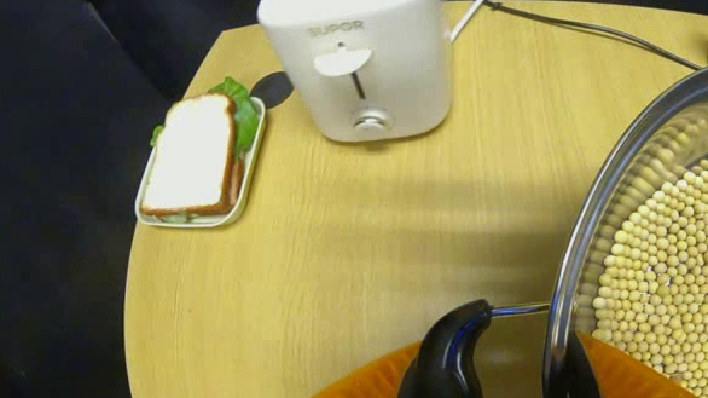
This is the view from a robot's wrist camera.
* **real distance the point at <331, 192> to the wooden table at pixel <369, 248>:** 2.6 in.
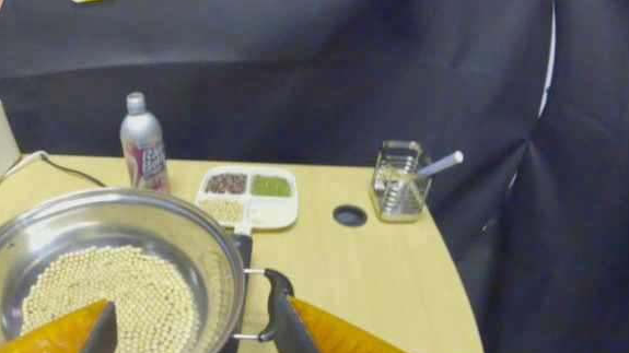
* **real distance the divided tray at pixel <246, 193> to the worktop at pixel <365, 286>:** 9.8 in.
